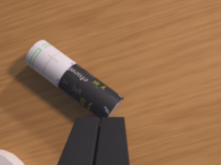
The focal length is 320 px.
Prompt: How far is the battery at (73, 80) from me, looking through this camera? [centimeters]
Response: 21.1

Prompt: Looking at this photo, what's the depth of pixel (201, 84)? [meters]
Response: 0.216

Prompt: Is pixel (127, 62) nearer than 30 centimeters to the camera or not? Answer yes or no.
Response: Yes.

